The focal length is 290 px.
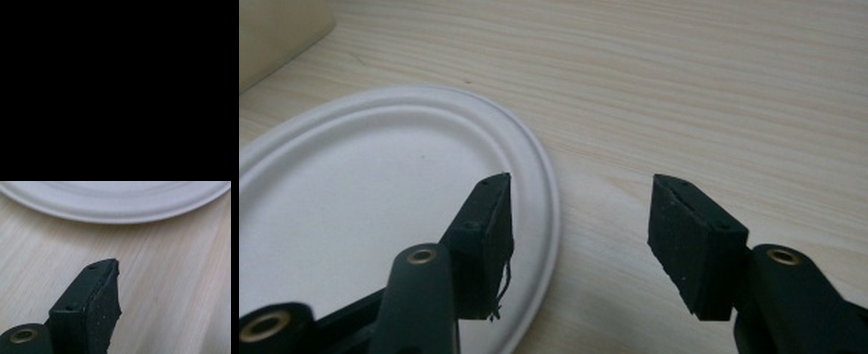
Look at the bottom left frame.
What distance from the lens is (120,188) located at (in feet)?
0.549

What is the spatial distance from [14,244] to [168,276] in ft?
0.257

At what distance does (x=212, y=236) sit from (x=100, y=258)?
60 mm

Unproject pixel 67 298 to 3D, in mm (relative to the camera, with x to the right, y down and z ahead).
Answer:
(-11, 8, 75)

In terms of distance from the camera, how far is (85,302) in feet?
0.236

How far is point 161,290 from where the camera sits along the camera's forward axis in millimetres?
137

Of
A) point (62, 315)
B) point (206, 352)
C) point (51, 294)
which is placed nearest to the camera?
point (62, 315)

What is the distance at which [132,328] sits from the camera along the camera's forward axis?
0.426ft

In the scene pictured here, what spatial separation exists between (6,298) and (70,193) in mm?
61

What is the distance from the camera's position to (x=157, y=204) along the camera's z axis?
0.151 m

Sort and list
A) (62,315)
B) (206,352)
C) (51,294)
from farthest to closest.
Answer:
(51,294) → (206,352) → (62,315)

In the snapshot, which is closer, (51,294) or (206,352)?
(206,352)

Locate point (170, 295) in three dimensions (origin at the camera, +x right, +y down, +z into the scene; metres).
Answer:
(0.026, 0.013, 0.135)

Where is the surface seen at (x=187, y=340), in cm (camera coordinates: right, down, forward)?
(3.1, 3.2, 12.4)

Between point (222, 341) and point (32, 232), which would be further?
point (32, 232)

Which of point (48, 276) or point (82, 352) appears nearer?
point (82, 352)

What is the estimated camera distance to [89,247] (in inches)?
5.97

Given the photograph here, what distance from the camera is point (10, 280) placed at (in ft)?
0.481

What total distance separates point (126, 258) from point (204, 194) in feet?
0.180

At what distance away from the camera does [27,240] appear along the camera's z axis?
0.157 m

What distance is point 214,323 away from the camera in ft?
0.414

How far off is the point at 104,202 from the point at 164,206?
1.22 inches

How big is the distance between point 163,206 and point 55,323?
0.099 meters
